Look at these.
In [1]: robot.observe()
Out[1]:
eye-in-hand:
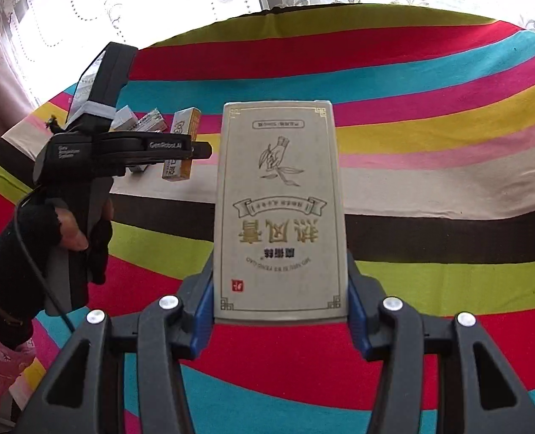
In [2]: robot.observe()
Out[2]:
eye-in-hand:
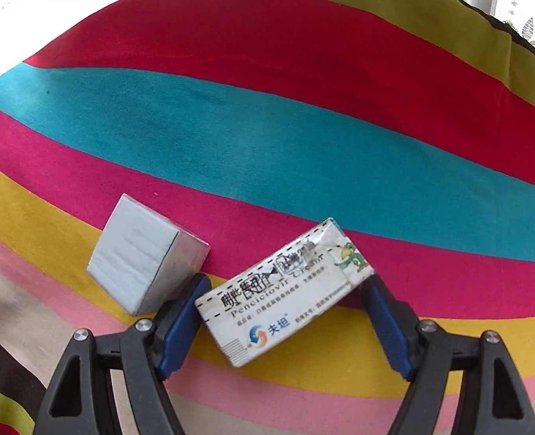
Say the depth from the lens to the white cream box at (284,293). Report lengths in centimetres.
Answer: 8.4 cm
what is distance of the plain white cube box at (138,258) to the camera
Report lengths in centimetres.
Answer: 7.9 cm
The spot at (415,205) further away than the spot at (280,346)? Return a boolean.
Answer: True
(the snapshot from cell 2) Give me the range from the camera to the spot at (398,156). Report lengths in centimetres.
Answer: 12.5 cm
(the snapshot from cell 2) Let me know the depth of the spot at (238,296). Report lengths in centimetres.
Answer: 8.5 cm
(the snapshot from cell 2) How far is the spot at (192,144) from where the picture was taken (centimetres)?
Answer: 13.0 cm
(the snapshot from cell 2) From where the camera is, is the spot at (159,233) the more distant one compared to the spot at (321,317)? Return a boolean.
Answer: False
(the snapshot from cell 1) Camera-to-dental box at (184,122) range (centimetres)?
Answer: 25.6 cm
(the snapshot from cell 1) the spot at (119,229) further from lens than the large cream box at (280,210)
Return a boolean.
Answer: True
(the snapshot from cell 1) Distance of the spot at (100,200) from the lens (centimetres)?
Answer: 16.7 cm
